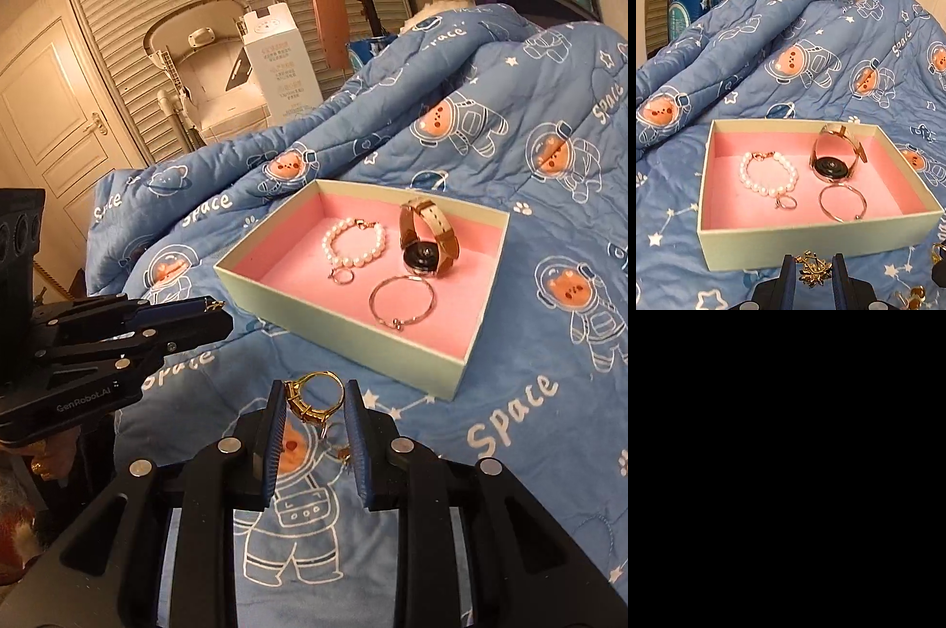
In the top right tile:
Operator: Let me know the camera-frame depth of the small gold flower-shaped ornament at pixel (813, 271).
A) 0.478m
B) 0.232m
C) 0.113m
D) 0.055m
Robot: C
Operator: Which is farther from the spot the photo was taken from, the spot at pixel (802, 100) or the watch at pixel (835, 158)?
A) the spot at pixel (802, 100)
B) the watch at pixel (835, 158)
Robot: A
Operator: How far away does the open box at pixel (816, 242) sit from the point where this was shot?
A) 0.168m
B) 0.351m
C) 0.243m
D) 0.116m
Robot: A
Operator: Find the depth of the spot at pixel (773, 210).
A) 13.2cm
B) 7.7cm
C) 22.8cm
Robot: C
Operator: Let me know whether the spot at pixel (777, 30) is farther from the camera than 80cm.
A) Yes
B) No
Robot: B
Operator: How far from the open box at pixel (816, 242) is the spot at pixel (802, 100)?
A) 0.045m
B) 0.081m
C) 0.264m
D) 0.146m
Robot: C
